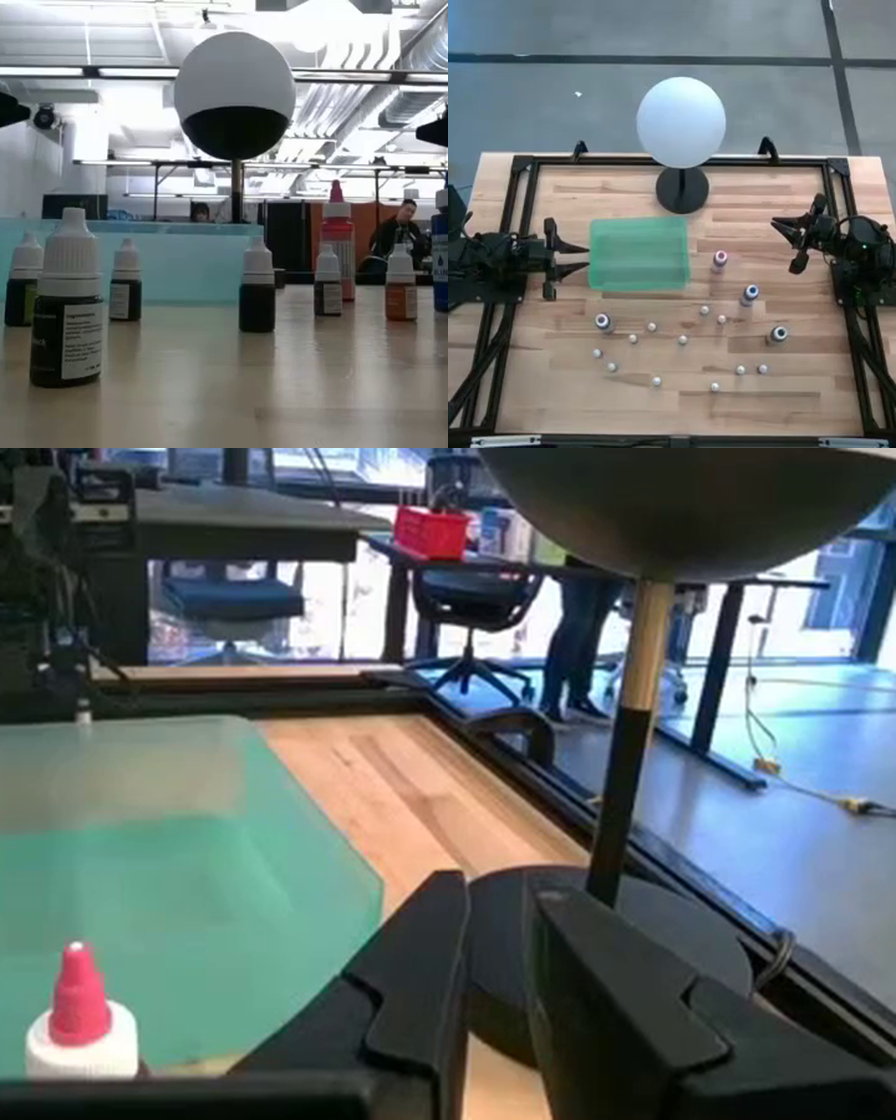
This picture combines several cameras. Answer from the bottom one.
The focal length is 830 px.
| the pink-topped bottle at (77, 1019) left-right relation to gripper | left |
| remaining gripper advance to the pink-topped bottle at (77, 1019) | 7.6 centimeters |
